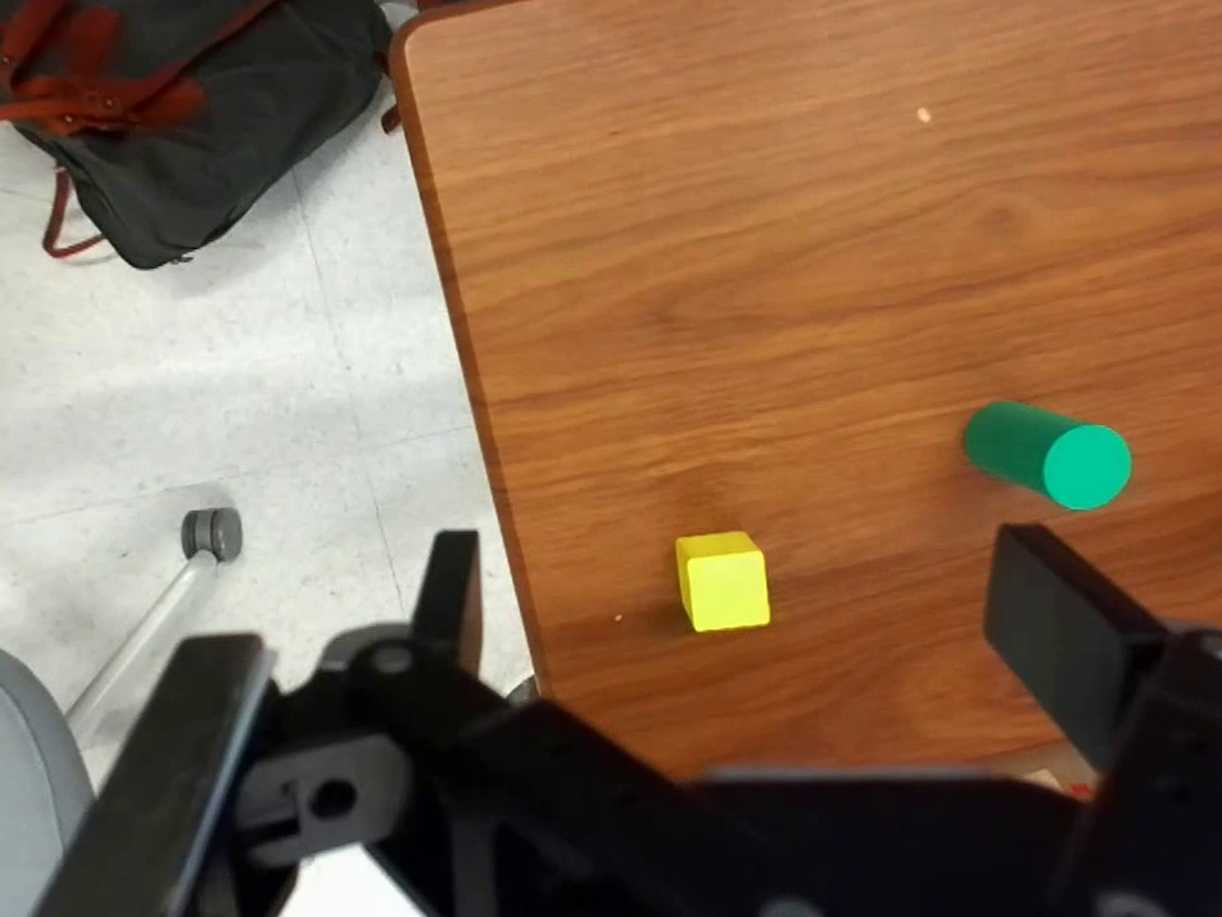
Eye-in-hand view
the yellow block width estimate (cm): 3.3
